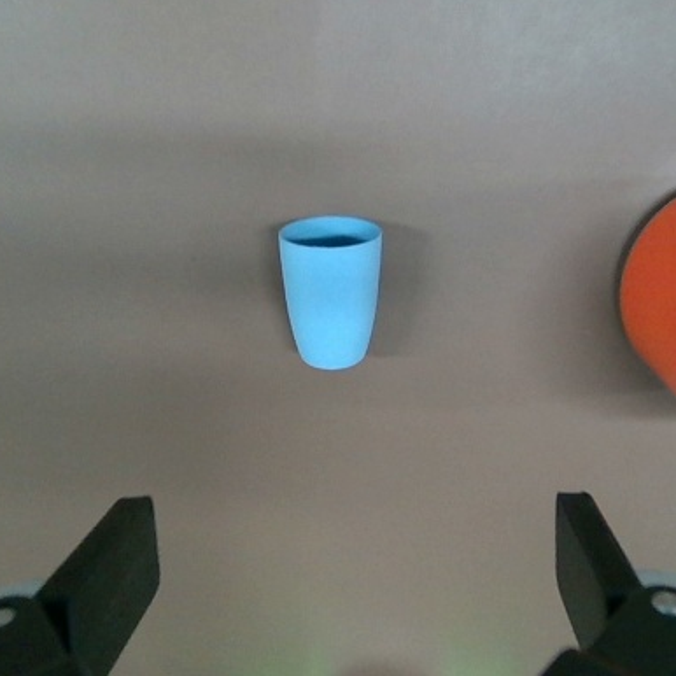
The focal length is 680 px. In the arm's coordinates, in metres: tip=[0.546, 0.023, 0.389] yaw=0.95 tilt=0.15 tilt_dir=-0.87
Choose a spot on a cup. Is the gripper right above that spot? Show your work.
Cup: pixel (330, 251)
Spot straight below the gripper: (401, 207)
Offset right in the image ≈ -0.050 m
Offset up in the image ≈ -0.021 m
Image right, in the arm's axes = (cos(yaw), sin(yaw)) = (cos(0.95), sin(0.95)) = (0.582, 0.813)
Image up, in the arm's axes = (-sin(yaw), cos(yaw)) = (-0.813, 0.582)
Move = offset right × image right + offset up × image up = -0.050 × (0.582, 0.813) + (-0.021) × (-0.813, 0.582) = (-0.012, -0.053) m
Target = tip + move = (0.546, 0.023) + (-0.012, -0.053) = (0.534, -0.030) m
Length of the move = √((-0.012)² + (-0.053)²) = 0.054 m
Lined up (within 0.02 m)? 0.054 ≥ 0.02, so no
